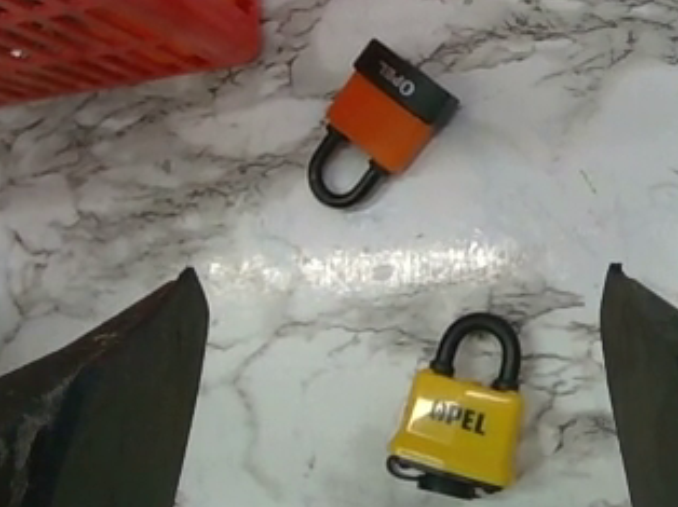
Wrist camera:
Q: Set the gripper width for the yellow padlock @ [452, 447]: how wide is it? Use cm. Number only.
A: 4.2
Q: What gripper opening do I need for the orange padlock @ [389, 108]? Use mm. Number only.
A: 43
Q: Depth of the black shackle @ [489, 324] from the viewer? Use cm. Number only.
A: 34.0
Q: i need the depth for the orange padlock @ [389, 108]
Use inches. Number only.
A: 14.1
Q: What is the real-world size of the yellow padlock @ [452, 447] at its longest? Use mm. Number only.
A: 69
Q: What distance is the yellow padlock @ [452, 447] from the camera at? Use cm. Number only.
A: 31.9
